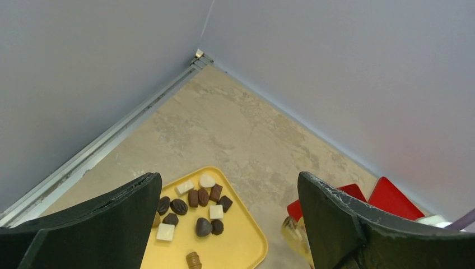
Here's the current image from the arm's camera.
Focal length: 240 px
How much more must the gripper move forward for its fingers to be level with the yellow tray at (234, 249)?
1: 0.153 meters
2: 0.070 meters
2
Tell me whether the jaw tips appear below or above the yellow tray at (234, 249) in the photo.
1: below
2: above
2
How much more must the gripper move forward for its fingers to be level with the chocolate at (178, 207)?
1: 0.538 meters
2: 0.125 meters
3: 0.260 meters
2
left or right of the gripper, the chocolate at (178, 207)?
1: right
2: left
2
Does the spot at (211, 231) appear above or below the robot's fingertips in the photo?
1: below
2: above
1
